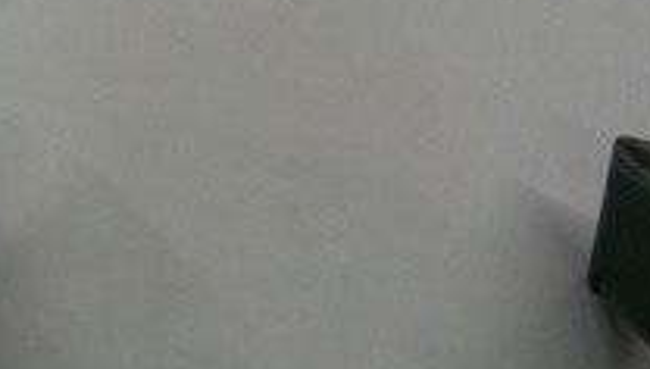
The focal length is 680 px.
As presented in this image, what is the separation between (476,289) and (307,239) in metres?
0.026

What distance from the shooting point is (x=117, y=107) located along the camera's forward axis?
11.1 centimetres

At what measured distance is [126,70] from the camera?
114mm

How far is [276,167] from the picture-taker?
11.1cm

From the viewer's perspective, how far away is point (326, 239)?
0.108m

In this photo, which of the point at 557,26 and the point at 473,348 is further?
the point at 557,26

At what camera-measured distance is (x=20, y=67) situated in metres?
0.112

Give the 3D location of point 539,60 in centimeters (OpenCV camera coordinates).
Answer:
(3.7, -2.2, 12.4)

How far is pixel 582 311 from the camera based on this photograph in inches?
4.29

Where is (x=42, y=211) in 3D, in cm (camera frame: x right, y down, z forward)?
(-4.5, 0.4, 10.3)

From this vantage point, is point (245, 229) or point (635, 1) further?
point (635, 1)

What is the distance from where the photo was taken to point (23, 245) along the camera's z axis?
0.332ft

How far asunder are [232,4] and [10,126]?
0.045 m

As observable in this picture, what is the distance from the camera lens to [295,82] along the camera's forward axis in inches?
4.59

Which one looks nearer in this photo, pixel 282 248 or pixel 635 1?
pixel 282 248

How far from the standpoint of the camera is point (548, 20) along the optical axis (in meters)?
0.127

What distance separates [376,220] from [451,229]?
0.012 m

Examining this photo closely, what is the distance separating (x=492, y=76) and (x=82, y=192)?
2.84 inches

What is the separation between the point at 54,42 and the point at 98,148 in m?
0.023

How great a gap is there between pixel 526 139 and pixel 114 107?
0.227ft

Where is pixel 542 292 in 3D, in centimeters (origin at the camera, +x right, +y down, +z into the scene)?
(3.2, 1.6, 10.9)
